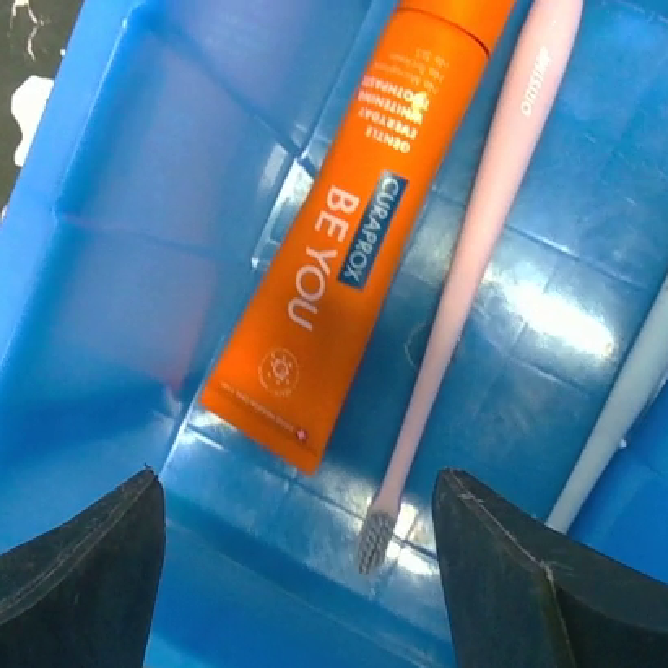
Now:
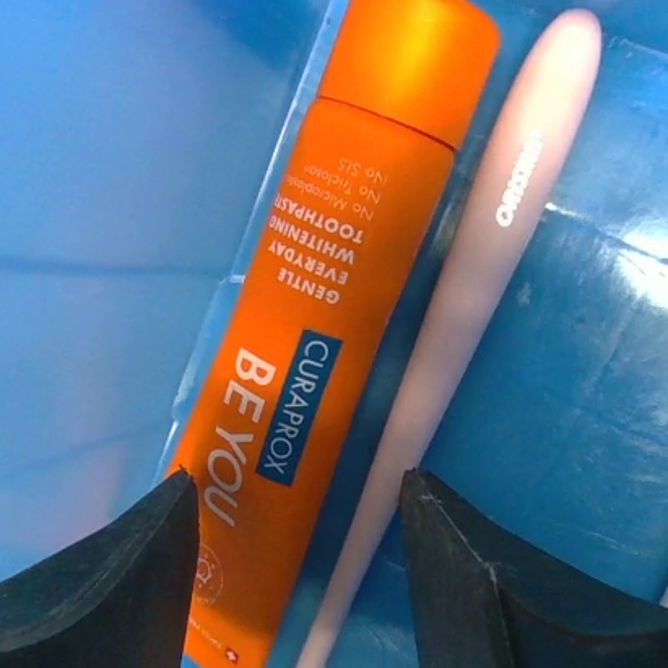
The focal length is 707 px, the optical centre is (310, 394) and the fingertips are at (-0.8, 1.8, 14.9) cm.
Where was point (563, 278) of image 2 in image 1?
[555, 155]
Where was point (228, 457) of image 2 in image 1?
[314, 271]
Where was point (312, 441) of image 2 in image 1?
[382, 254]
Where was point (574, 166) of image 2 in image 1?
[565, 78]
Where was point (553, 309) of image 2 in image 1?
[548, 177]
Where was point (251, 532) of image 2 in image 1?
[326, 333]
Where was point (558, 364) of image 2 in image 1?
[553, 217]
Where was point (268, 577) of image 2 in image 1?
[337, 368]
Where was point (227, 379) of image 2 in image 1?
[319, 210]
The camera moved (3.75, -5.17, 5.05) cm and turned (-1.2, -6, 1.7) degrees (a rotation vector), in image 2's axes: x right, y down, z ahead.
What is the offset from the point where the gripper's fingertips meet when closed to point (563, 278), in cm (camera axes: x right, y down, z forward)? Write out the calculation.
Match in image 1: (555, 155)
Lens distortion: small
Corrected for the turn = (555, 155) rotated by (1.2, 6, -1.7) degrees = (636, 119)
Shift in y = 119 - 278 = -159 px
Pixels from centre = 119 - 394 = -275 px
Depth = (focal length × move down - pixels from centre × move ahead) / shift = (707 × (-5.17) - (-275) × 5.05) / (-159) = (-3655.19 - (-1388.75)) / (-159) = -2266.44 / (-159) = 14.3 cm
Right of the camera = (x - centre x) × depth / focal length = (563 - 310) × 14.3 / 707 = 5.1 cm
Down from the camera = (y - centre y) × depth / focal length = (278 - 394) × 14.3 / 707 = -2.3 cm
From the fingertips = (right, down, depth) - fingertips = (5.1, -2.3, 14.3) - (-0.8, 1.8, 14.9) = (5.9, -4.1, -0.6) cm
Between the fingers? no
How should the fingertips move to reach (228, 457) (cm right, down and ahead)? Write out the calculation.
Match in image 1: (314, 271)
Lens distortion: small
Corrected for the turn = (314, 271) rotated by (1.2, 6, -1.7) degrees = (385, 254)
Shift in y = 254 - 457 = -203 px
Pixels from centre = 254 - 394 = -140 px
Depth = (focal length × move down - pixels from centre × move ahead) / shift = (707 × (-5.17) - (-140) × 5.05) / (-203) = (-3655.19 - (-707)) / (-203) = -2948.19 / (-203) = 14.5 cm
Right of the camera = (x - centre x) × depth / focal length = (228 - 310) × 14.5 / 707 = -1.7 cm
Down from the camera = (y - centre y) × depth / focal length = (457 - 394) × 14.5 / 707 = 1.3 cm
From the fingertips = (right, down, depth) - fingertips = (-1.7, 1.3, 14.5) - (-0.8, 1.8, 14.9) = (-0.9, -0.5, -0.4) cm
Between the fingers? yes
